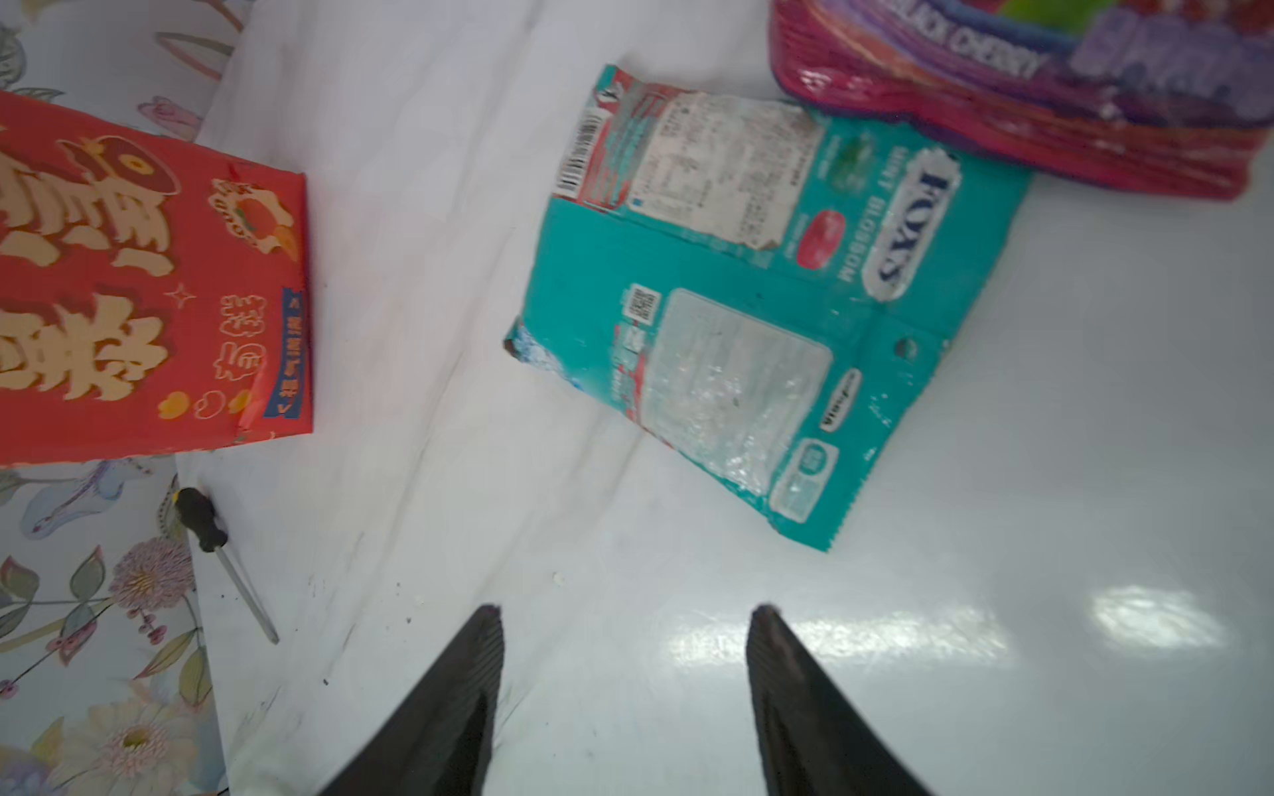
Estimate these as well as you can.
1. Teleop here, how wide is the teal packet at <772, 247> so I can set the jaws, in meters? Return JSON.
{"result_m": 0.153}
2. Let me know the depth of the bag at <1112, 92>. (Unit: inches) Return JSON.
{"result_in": 4.1}
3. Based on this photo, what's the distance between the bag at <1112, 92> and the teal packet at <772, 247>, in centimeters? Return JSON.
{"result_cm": 8.1}
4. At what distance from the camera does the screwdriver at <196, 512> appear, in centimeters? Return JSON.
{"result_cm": 51.7}
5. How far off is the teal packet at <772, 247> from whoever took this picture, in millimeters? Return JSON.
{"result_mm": 146}
